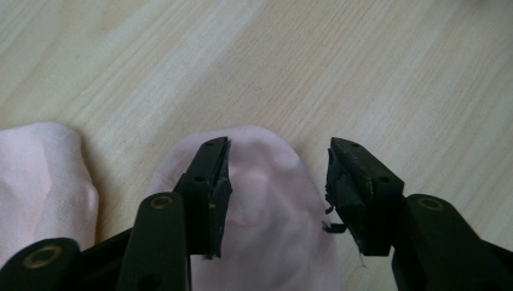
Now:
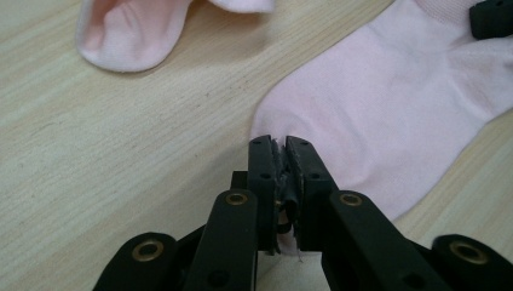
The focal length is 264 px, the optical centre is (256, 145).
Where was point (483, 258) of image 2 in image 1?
on the gripper
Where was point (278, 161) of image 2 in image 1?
on the gripper
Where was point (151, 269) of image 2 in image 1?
on the gripper
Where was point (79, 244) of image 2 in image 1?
out of view
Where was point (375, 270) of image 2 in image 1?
on the gripper
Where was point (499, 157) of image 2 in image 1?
out of view
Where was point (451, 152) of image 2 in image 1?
out of view
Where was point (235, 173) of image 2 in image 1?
on the gripper
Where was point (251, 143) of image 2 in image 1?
on the gripper
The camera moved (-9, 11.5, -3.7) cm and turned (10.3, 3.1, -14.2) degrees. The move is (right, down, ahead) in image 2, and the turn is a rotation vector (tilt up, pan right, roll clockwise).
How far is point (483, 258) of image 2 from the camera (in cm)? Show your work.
Same point in image 1: it moves with the camera, so can't triangulate
Depth ≈ 5.2 cm
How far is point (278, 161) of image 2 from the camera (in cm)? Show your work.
Same point in image 1: it moves with the camera, so can't triangulate
Depth ≈ 9.2 cm
